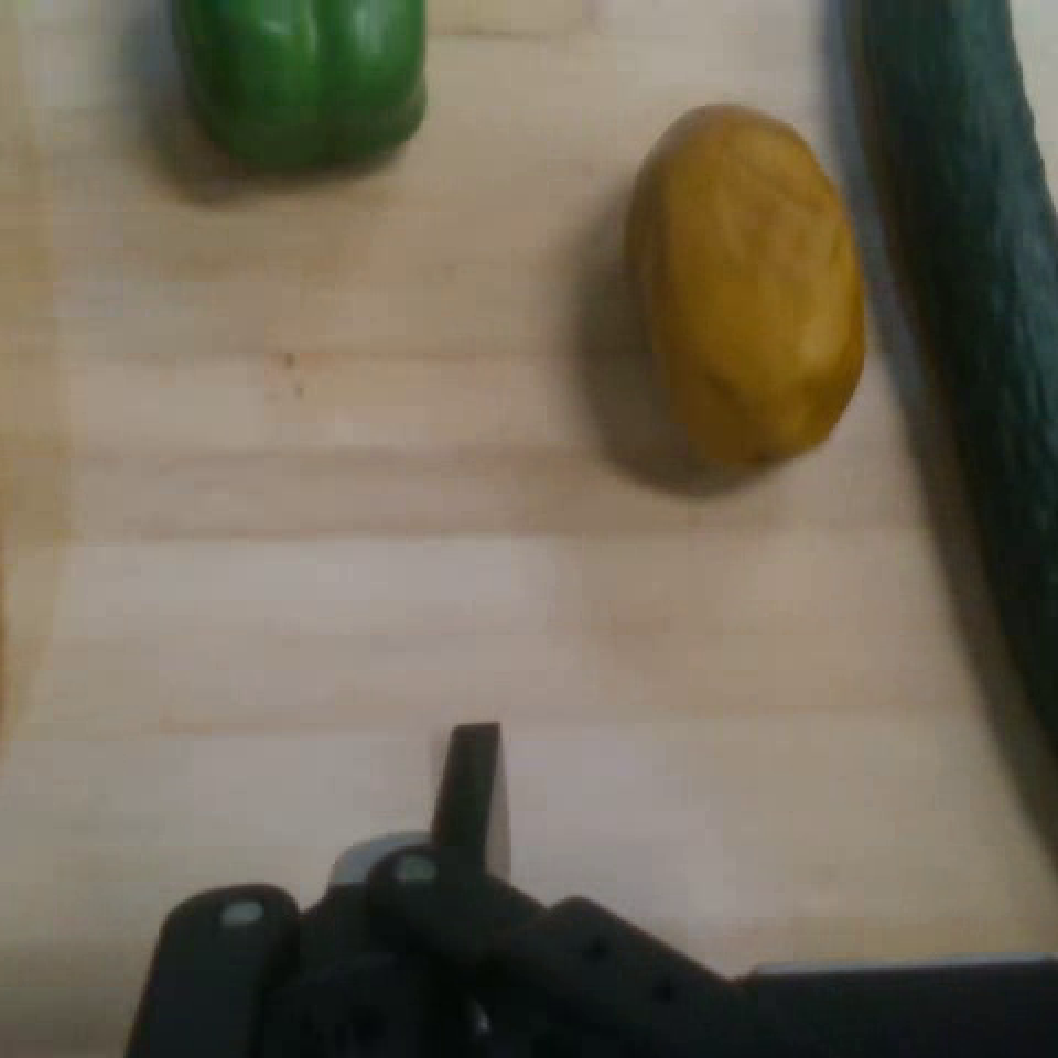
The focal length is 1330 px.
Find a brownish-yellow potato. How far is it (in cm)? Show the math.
Position in the image: (746, 283)
Edge pixels: (703, 106), (794, 456)
Span in pixels = √((794 − 703)² + (456 − 106)²) = 362 px
Real span ≈ 9.2 cm
Distance = focal length × real span / span in pixels = 1330 × 9.2 / 362 = 33.8 cm
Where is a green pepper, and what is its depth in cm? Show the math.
Position in the image: (300, 78)
Edge pixels: (188, 87), (424, 87)
Span in pixels = 424 − 188 = 236 px
Real span ≈ 5.8 cm
Distance = focal length × real span / span in pixels = 1330 × 5.8 / 236 = 32.7 cm
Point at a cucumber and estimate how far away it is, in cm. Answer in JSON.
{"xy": [1008, 375], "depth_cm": 33.7}
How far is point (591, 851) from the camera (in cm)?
33.4
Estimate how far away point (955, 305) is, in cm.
34.5
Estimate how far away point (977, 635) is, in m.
0.35
